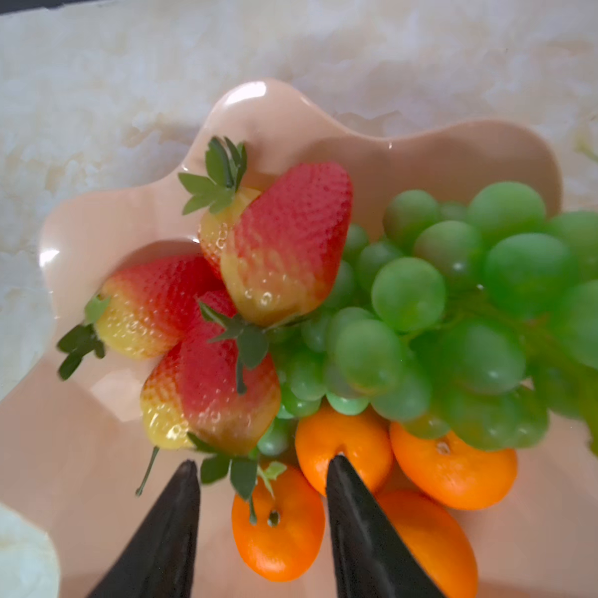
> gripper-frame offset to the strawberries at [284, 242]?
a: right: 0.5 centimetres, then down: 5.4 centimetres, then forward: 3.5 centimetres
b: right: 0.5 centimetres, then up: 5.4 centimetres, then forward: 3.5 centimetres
b
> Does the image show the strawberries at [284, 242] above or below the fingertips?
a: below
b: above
b
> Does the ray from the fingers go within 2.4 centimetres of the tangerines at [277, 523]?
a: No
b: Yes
a
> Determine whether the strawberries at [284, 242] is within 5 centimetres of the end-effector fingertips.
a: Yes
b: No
b
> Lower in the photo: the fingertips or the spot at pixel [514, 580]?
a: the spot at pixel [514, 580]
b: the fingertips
a
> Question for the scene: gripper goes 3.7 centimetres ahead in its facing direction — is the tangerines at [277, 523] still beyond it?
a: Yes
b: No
b
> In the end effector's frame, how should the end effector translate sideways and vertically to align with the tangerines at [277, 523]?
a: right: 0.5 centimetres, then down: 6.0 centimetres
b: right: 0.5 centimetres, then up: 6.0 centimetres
a
